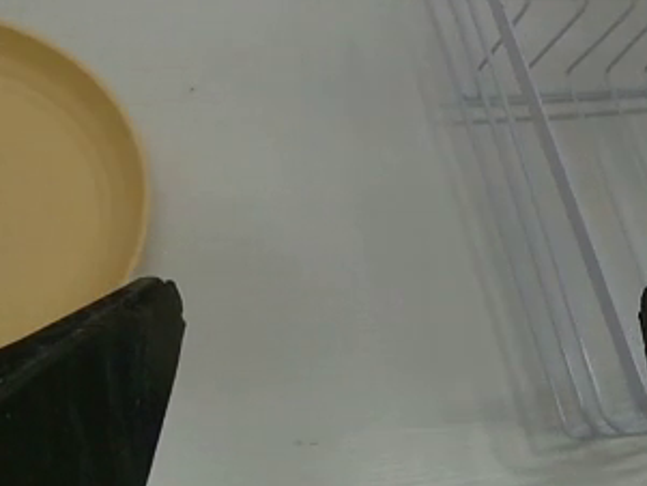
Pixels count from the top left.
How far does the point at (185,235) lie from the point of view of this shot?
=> about 16.5 inches
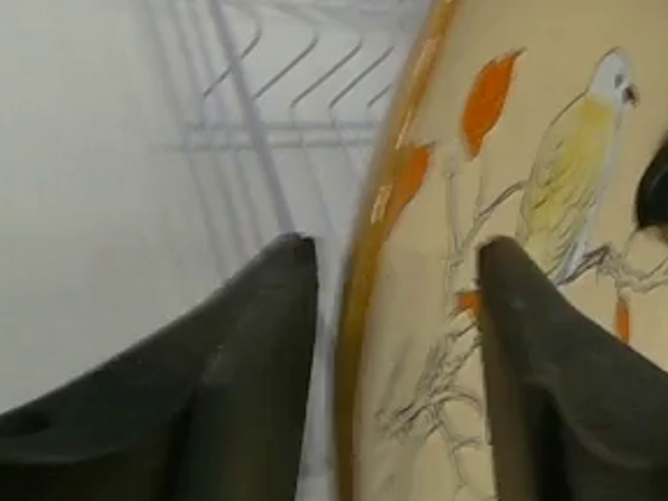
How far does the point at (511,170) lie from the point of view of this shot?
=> about 7.5 inches
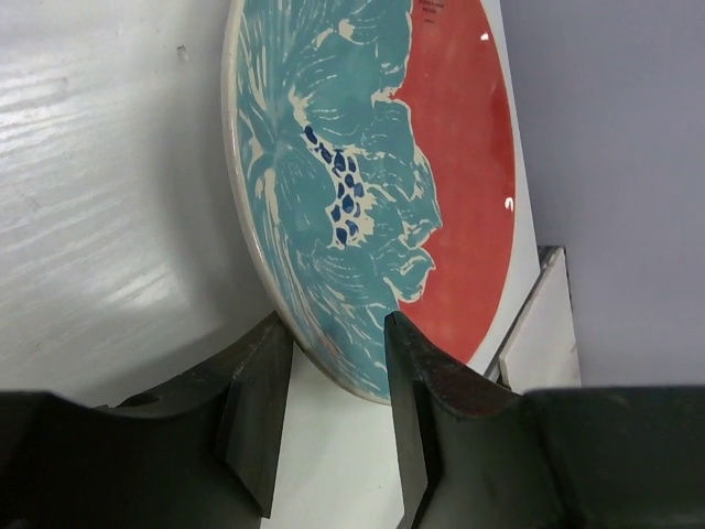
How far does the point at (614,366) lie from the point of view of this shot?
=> about 19.5 inches
